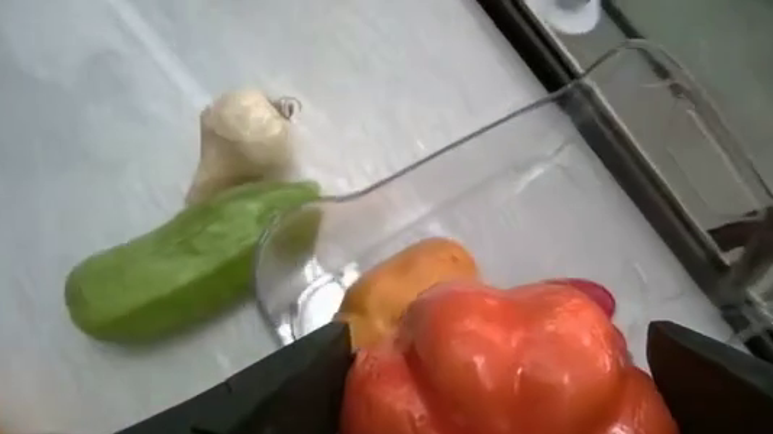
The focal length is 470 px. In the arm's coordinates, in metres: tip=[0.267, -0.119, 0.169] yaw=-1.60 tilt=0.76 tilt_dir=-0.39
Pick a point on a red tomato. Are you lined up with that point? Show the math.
Red tomato: pixel (513, 389)
Spot straight below the gripper: (500, 344)
Gap right in the picture ≈ -0.010 m (as if seen from straight overhead; perspective puts the point's pixel right of the landing spot)
Gap up in the picture ≈ -0.012 m
Picture right, in the arm's axes = (cos(yaw), sin(yaw)) = (cos(-1.60), sin(-1.60)) = (-0.029, -1.000)
Picture up, in the arm's axes = (-sin(yaw), cos(yaw)) = (1.000, -0.029)
Move = gap right * picture right + gap up * picture up = -0.010 * (-0.029, -1.000) + (-0.012) * (1.000, -0.029) = (-0.012, 0.010) m
Goal = tip + move = (0.267, -0.119) + (-0.012, 0.010) = (0.255, -0.109) m
Distance to move = sqrt((-0.012)^2 + 0.010^2) = 0.016 m
Lined up (within 0.02 m)? 0.016 < 0.02, so yes
